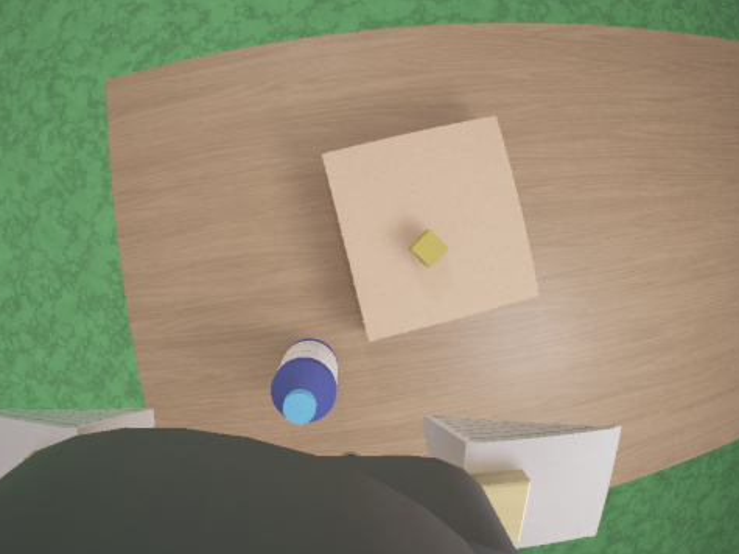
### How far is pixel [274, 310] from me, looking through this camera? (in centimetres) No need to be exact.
57

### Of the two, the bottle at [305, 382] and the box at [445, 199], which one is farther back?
box

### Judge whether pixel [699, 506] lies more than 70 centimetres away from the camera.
yep

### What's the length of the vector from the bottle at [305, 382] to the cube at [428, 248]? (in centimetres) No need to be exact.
18

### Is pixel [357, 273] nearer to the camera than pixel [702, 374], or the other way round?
pixel [357, 273]

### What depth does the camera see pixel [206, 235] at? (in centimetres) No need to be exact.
56

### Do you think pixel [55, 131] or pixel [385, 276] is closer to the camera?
pixel [385, 276]

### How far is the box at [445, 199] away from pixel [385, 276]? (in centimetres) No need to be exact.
11

